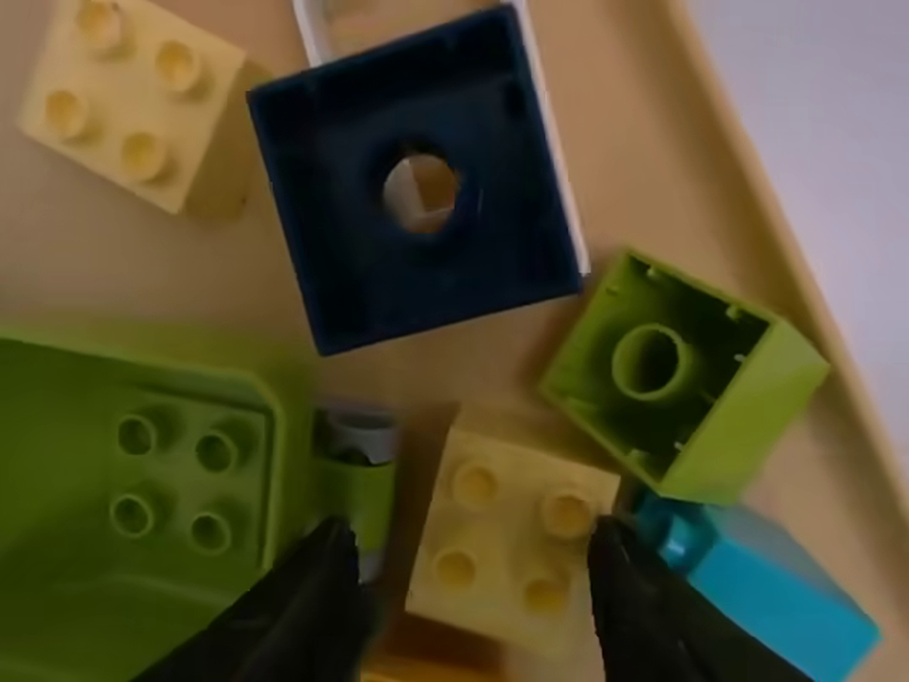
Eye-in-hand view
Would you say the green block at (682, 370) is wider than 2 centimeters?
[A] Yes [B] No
A
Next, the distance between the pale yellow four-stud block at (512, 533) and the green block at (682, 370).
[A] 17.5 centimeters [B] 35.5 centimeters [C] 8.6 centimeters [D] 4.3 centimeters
D
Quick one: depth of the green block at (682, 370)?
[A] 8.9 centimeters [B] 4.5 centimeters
A
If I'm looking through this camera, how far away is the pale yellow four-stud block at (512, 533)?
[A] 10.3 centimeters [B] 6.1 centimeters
A
